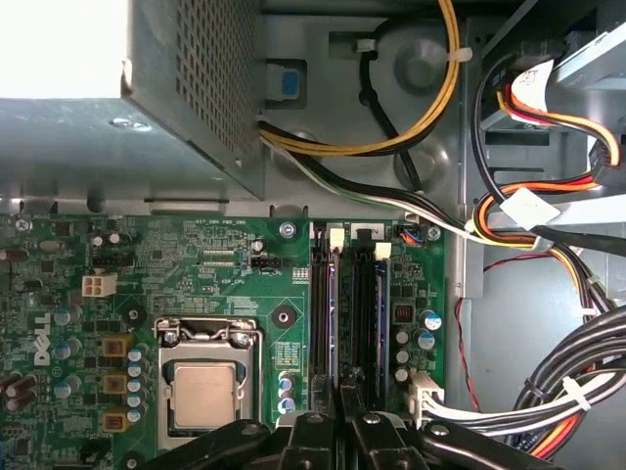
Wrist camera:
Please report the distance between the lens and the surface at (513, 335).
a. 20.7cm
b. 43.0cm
a
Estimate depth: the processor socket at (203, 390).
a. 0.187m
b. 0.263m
a
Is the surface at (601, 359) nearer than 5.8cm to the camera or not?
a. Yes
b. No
b
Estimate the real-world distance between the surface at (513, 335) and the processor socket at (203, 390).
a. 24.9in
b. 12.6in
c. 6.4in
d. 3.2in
c
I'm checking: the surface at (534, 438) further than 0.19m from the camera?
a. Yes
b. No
b
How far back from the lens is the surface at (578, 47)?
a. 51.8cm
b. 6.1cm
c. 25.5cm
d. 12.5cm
d
